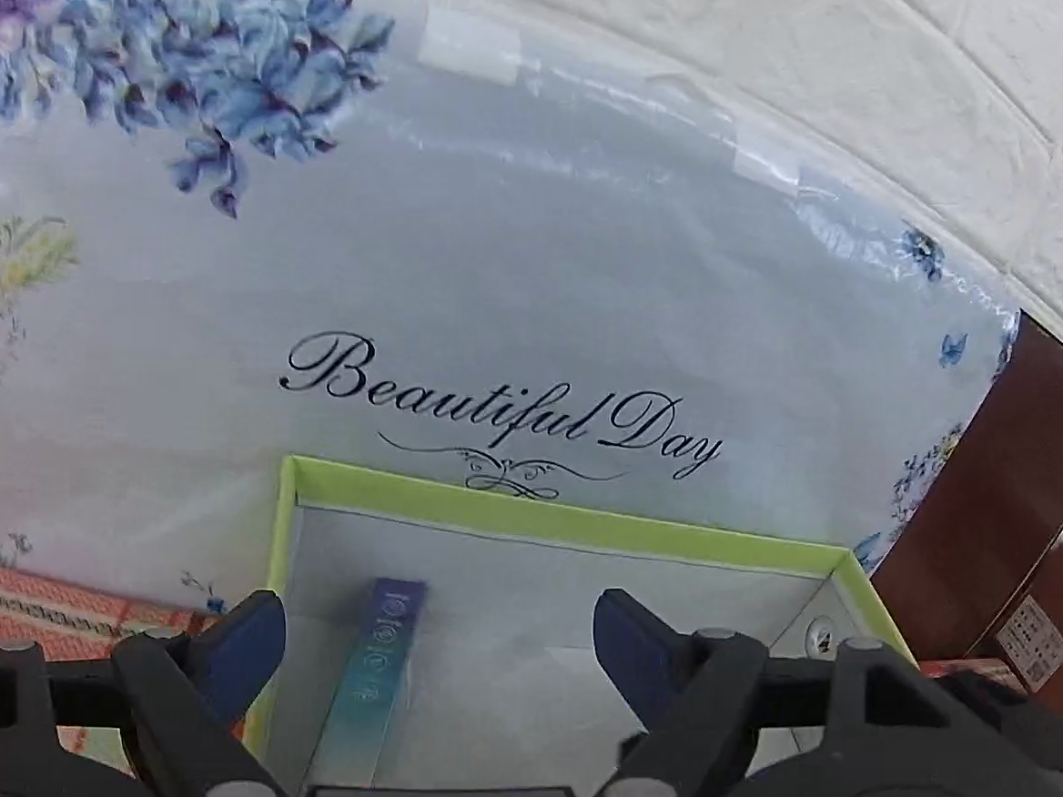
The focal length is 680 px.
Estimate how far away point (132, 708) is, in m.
0.078
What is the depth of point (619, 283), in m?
0.207
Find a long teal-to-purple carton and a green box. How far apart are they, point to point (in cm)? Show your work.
Long teal-to-purple carton: pixel (378, 672), depth ≈ 22.5 cm
Green box: pixel (567, 522), depth ≈ 25.5 cm
Gap in the image plane ≈ 8.6 cm
Depth gap = 25.5 - 22.5 = 3.0 cm
Distance = √(gap in the image plane² + depth gap²) = √(8.6² + 3.0²) = 9.1 cm
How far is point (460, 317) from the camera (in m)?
0.209
